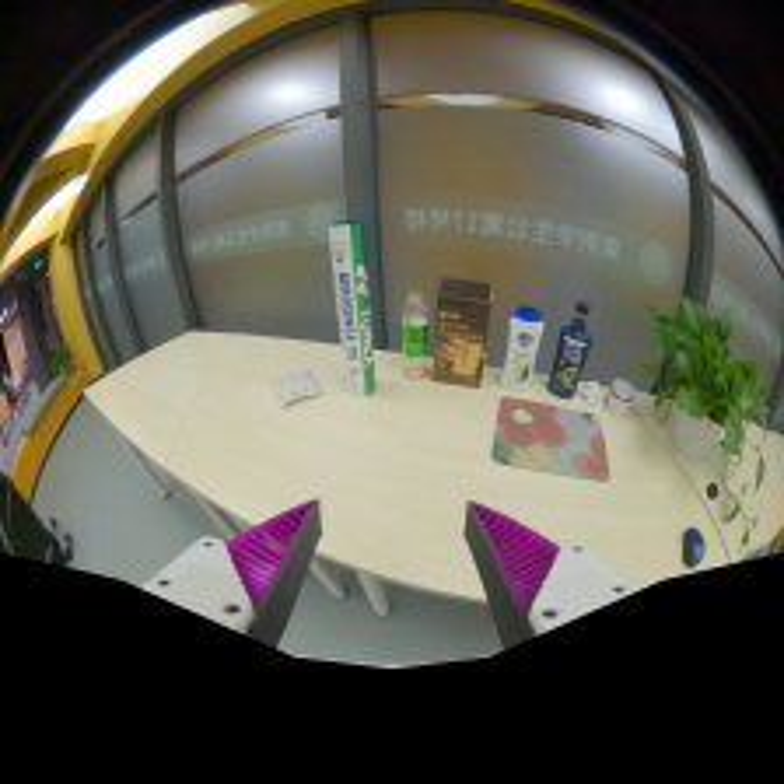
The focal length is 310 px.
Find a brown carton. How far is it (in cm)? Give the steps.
Pixel: (463, 334)
Endpoints: (435, 334), (488, 334)
Apparent size = 488 - 435 = 53 px
Real size ≈ 11.6 cm
Distance from the camera = focal length × real size / apparent size = 310 × 11.6 / 53 = 67.8 cm
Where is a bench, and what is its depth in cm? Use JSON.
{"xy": [316, 439], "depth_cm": 60.3}
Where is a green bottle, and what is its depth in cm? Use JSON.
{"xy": [414, 334], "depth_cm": 68.7}
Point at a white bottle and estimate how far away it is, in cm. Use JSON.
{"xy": [526, 344], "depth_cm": 62.9}
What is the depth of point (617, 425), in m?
0.578
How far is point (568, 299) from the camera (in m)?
0.708
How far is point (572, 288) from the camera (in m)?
0.689
